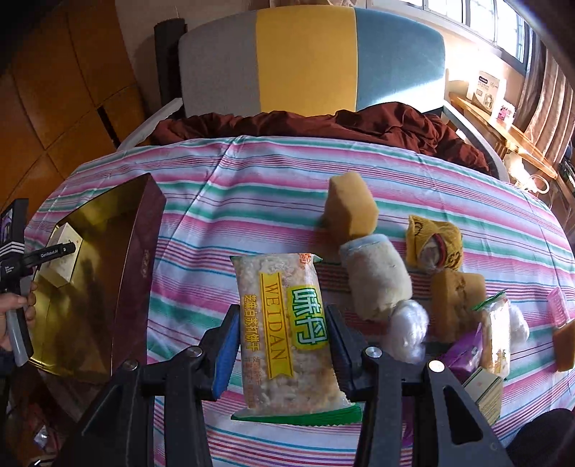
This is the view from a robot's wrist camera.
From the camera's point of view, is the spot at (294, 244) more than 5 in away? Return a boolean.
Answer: true
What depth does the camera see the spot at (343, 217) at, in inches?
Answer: about 8.0 in
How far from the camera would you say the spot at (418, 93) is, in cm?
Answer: about 57.5 cm
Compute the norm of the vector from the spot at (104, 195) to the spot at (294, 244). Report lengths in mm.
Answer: about 316 mm
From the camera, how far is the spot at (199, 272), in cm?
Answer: about 22.7 cm
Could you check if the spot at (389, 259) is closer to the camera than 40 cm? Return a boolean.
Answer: true
